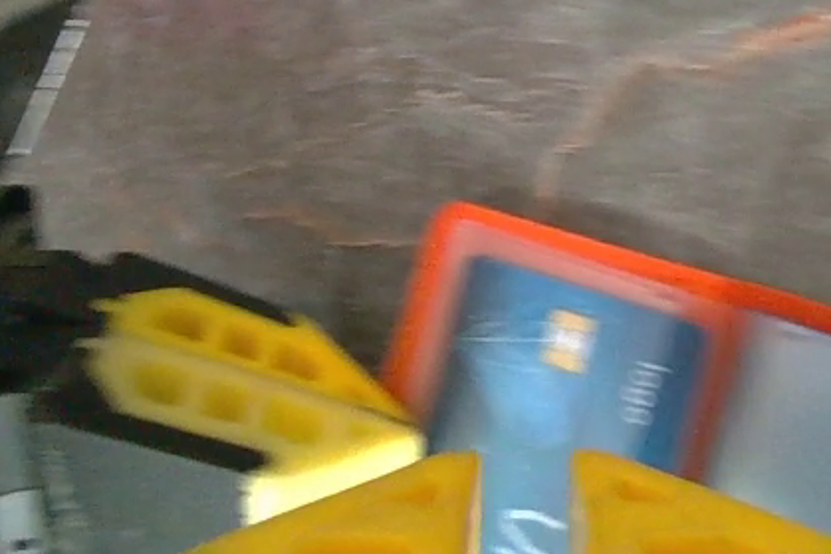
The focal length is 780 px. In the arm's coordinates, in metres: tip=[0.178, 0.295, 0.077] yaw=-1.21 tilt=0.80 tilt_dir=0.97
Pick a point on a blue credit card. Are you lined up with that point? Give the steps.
Blue credit card: at (564, 366)
Where the gripper would land, going straight down: (678, 437)
Offset right in the picture ≈ -0.022 m
Offset up in the picture ≈ 0.012 m
Picture right, in the arm's axes = (cos(yaw), sin(yaw)) = (cos(-1.21), sin(-1.21)) = (0.353, -0.936)
Picture up, in the arm's axes = (-sin(yaw), cos(yaw)) = (0.936, 0.353)
Move = offset right × picture right + offset up × picture up = -0.022 × (0.353, -0.936) + 0.012 × (0.936, 0.353) = (0.003, 0.025) m
New position = tip + move = (0.178, 0.295) + (0.003, 0.025) = (0.181, 0.320) m
Distance to move = √(0.003² + 0.025²) = 0.025 m
Lined up (within 0.02 m)? 0.025 ≥ 0.02, so no
